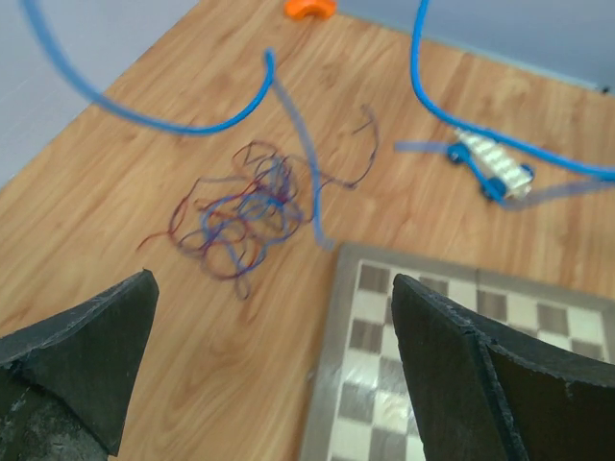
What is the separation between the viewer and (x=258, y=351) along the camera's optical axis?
40.5 cm

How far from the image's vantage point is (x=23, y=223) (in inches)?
17.80

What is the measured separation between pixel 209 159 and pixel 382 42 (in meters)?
0.36

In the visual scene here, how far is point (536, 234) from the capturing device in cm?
50.7

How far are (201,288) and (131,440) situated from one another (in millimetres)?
154

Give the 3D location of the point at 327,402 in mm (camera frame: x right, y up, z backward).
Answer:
(17, -151, -363)

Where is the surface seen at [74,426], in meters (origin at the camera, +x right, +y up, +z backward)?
(-0.051, -0.043, -0.086)

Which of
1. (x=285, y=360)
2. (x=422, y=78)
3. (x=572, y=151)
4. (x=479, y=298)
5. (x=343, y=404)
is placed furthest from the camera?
(x=422, y=78)

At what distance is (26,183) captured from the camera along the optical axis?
0.48 metres

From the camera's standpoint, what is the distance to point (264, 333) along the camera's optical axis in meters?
0.41

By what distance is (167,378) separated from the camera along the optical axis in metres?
0.38

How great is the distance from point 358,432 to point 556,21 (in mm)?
693

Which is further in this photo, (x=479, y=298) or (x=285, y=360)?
(x=479, y=298)

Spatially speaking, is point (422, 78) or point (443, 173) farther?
point (422, 78)

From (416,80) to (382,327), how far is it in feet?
1.33

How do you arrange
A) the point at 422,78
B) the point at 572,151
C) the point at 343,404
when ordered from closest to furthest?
the point at 343,404 → the point at 572,151 → the point at 422,78

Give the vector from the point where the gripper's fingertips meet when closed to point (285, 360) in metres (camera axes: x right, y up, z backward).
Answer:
(-0.009, -0.108, -0.253)

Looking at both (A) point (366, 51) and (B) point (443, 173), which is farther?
(A) point (366, 51)

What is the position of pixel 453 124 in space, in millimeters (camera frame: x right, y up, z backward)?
(201, 147, -594)

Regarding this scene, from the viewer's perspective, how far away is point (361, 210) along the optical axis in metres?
0.50

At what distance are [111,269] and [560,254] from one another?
1.657 feet

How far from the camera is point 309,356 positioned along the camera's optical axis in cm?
40.6

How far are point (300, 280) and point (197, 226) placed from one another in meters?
0.14

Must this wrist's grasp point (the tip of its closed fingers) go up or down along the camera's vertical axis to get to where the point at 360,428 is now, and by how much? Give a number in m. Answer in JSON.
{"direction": "down", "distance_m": 0.150}

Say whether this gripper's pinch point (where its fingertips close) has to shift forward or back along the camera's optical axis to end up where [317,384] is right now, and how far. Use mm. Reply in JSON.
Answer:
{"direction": "forward", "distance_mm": 222}

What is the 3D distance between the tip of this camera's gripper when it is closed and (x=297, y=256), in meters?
0.31

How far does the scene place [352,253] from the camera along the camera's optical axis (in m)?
0.44
